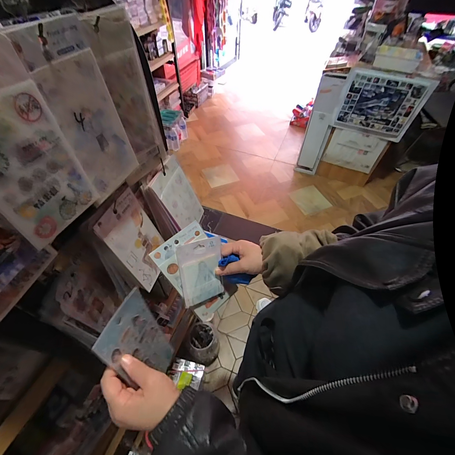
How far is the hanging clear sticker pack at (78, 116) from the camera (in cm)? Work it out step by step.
Opposite edges: (56, 59), (121, 184)
Physical size ≈ 18.0 cm
Size in the image = √((121 - 56)² + (184 - 59)²) = 141 px
Focal length ≈ 230 px
Depth = focal length · physical size / size in the image = 230 · 18.0 / 141 = 29.4 cm
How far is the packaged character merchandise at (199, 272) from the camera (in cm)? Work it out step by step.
Opposite edges: (199, 240), (199, 304)
Physical size ≈ 12.1 cm
Size in the image = 304 - 240 = 64 px
Depth = focal length · physical size / size in the image = 230 · 12.1 / 64 = 43.5 cm
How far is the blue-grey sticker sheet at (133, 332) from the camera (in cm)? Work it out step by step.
Opposite edges: (111, 317), (167, 370)
Physical size ≈ 12.0 cm
Size in the image = √((167 - 111)² + (370 - 317)²) = 77 px
Depth = focal length · physical size / size in the image = 230 · 12.0 / 77 = 35.8 cm
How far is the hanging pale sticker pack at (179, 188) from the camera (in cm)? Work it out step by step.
Opposite edges: (165, 162), (200, 221)
Physical size ≈ 15.4 cm
Size in the image = √((200 - 165)² + (221 - 162)²) = 69 px
Depth = focal length · physical size / size in the image = 230 · 15.4 / 69 = 51.3 cm
